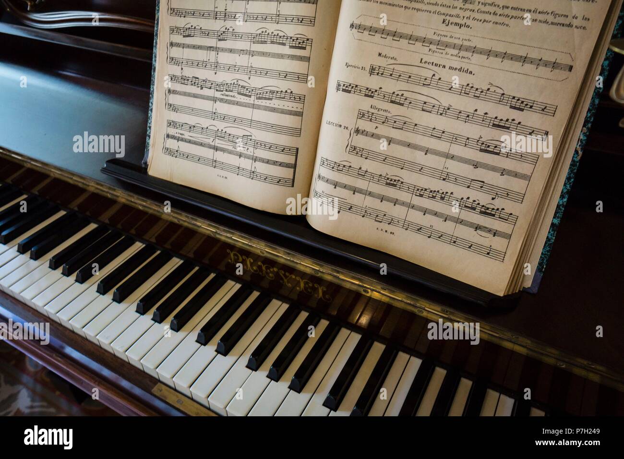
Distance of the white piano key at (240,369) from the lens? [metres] 0.520
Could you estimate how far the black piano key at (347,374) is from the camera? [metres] 0.503
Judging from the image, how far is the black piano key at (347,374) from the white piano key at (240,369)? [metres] 0.108
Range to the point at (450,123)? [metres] 0.415
